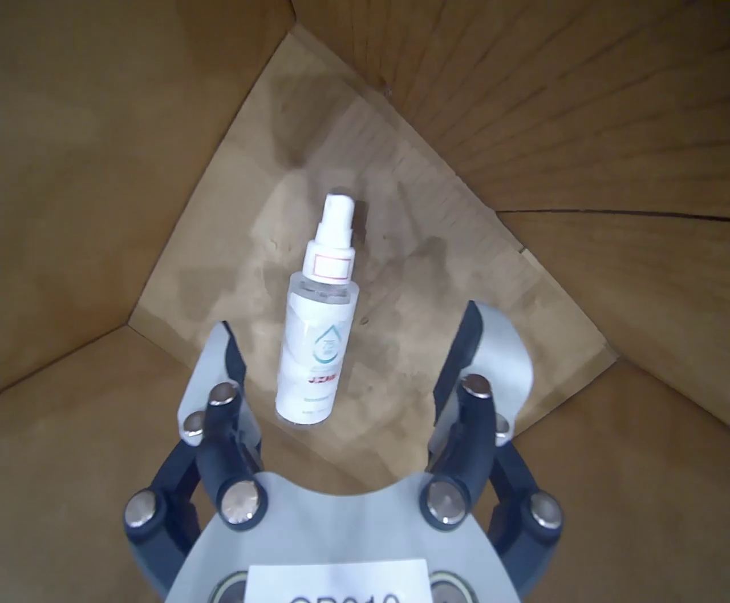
[request] To grasp the spray bottle, what opening width is needed?
(a) 0.7 inches
(b) 1.9 inches
(c) 1.3 inches
(d) 0.9 inches
[reply] (c)
[request] Need to know how long the spray bottle is before moving on.
(a) 4.9 inches
(b) 10.4 inches
(c) 2.3 inches
[reply] (a)
